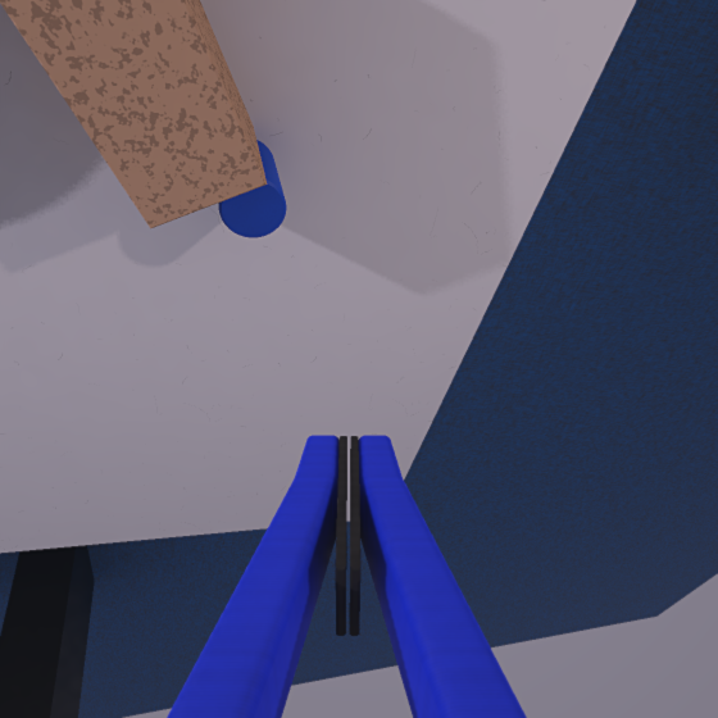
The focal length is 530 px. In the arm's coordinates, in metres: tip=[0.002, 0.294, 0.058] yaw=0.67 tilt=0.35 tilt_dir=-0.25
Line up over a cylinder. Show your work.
Cylinder: pixel (257, 204)
Where the gripper would land: (281, 208)
Offset right in the image: about -0.012 m
Offset up in the image: about 0.003 m
Image right, in the arm's axes = (cos(yaw), sin(yaw)) = (cos(0.67), sin(0.67)) = (0.784, 0.621)
Image up, in the arm's axes = (-sin(yaw), cos(yaw)) = (-0.621, 0.784)
Move = offset right * image right + offset up * image up = -0.012 * (0.784, 0.621) + 0.003 * (-0.621, 0.784) = (-0.011, -0.005) m
Target = tip + move = (0.002, 0.294) + (-0.011, -0.005) = (-0.009, 0.289) m
Length of the move = sqrt((-0.011)^2 + (-0.005)^2) = 0.012 m
Already lined up (within 0.02 m)? 0.012 < 0.02, so yes
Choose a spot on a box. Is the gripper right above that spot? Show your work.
Box: pixel (149, 98)
Where the gripper would land: (281, 208)
Offset right in the image: about -0.044 m
Offset up in the image: about 0.057 m
Image right, in the arm's axes = (cos(yaw), sin(yaw)) = (cos(0.67), sin(0.67)) = (0.784, 0.621)
Image up, in the arm's axes = (-sin(yaw), cos(yaw)) = (-0.621, 0.784)
Move = offset right * image right + offset up * image up = -0.044 * (0.784, 0.621) + 0.057 * (-0.621, 0.784) = (-0.070, 0.017) m
Target = tip + move = (0.002, 0.294) + (-0.070, 0.017) = (-0.068, 0.311) m
Length of the move = sqrt((-0.070)^2 + 0.017^2) = 0.072 m
Lined up (within 0.02 m)? 0.072 >= 0.02, so no
